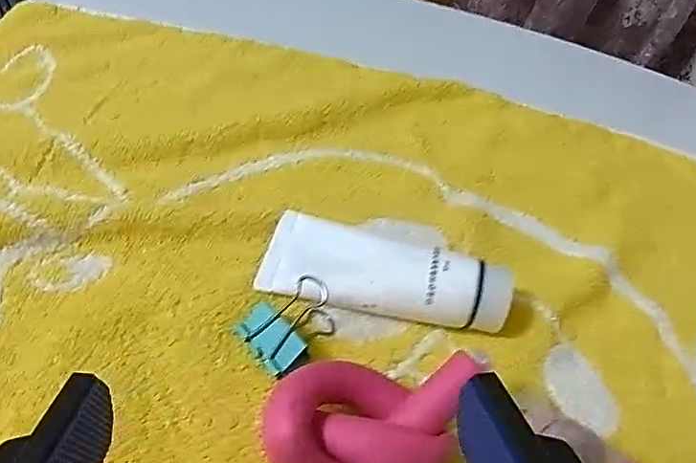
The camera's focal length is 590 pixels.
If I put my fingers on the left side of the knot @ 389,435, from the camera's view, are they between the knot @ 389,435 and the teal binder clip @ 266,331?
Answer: yes
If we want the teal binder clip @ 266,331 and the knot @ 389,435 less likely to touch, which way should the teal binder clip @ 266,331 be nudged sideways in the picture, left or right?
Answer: left
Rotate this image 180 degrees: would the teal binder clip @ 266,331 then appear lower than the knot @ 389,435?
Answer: yes
